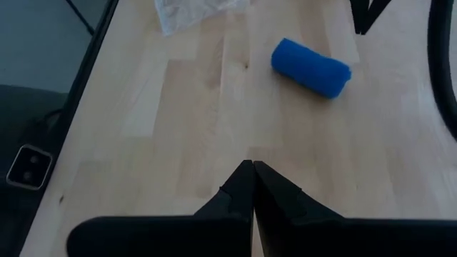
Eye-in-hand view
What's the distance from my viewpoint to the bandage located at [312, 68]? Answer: 31.3 cm.
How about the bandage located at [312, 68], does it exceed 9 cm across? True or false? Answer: False.
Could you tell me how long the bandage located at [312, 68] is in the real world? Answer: 10.7 cm.
